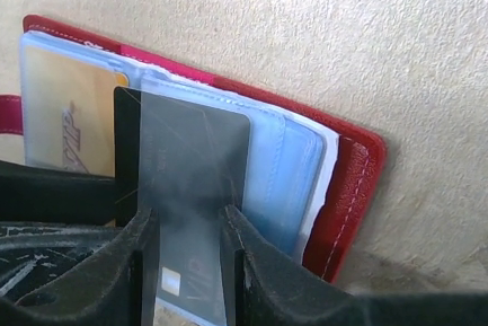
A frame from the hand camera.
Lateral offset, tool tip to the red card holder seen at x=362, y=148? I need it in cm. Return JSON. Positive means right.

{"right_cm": 4.7}

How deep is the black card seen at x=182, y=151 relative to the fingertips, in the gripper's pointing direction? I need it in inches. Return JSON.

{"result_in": 0.7}

